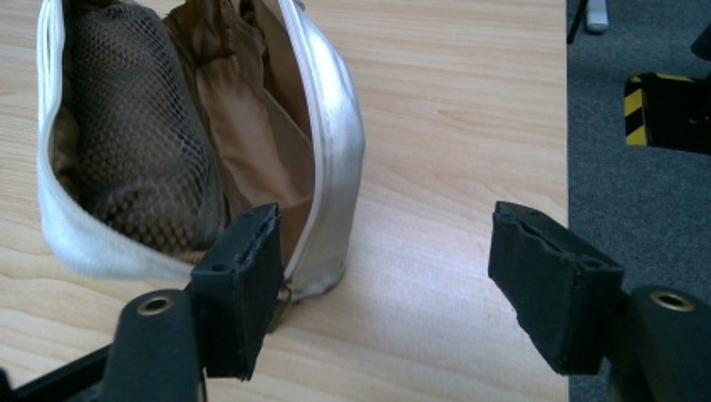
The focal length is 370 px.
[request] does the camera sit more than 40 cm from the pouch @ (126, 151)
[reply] No
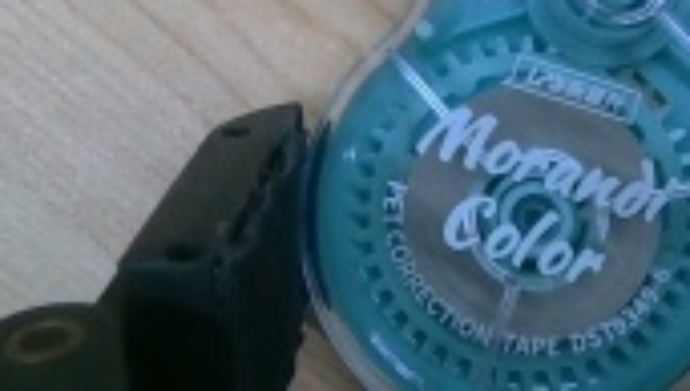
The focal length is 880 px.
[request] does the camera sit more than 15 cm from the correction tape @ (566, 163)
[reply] No
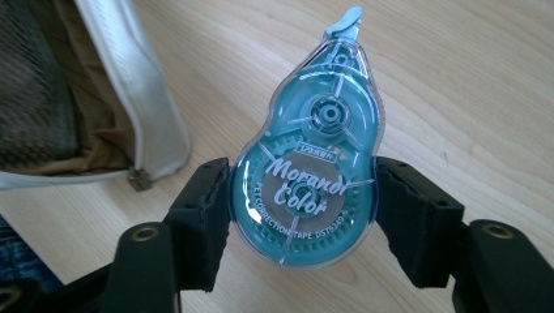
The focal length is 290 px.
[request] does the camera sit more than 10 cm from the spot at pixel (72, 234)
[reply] Yes
